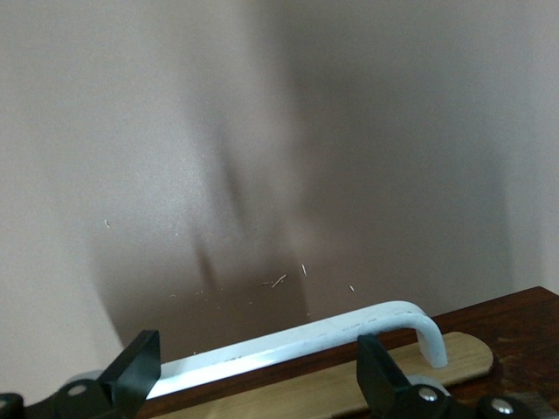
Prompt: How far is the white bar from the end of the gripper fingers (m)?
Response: 0.014m

